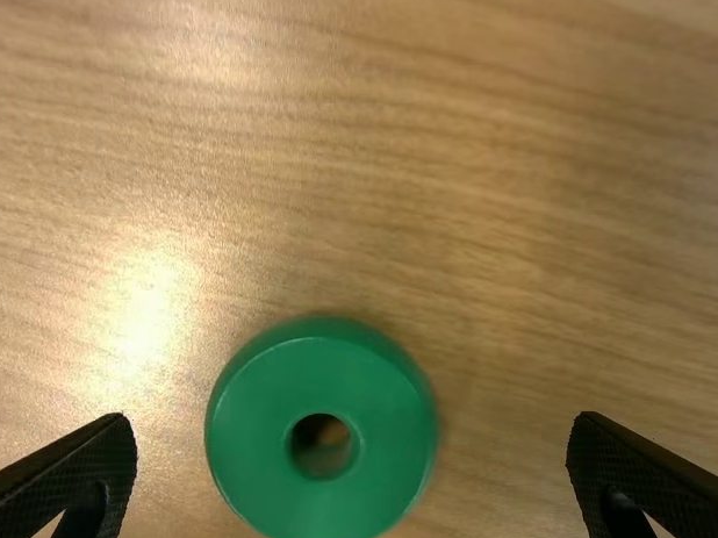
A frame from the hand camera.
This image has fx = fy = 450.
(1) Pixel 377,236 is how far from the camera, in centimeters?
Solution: Roughly 12.0 centimeters from the viewpoint.
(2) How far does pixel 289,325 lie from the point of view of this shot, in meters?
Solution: Pixel 289,325 sits about 0.110 meters away.
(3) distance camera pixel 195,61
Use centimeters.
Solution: Estimated at 11.6 centimeters.
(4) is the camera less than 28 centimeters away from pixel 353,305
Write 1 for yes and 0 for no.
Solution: 1
